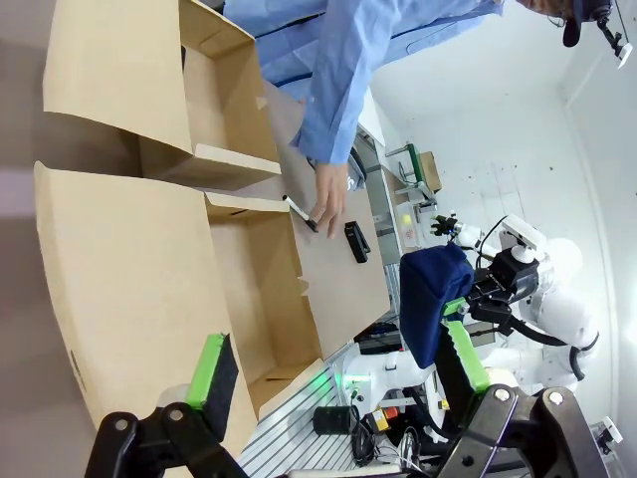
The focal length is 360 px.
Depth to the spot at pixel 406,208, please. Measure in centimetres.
239.8 cm
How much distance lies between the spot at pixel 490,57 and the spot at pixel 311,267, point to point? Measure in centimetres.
283.5 cm
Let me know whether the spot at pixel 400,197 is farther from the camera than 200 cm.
Yes
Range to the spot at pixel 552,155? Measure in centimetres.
298.4 cm
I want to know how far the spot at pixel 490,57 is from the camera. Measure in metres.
2.530 m
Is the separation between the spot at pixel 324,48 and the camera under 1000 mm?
Yes
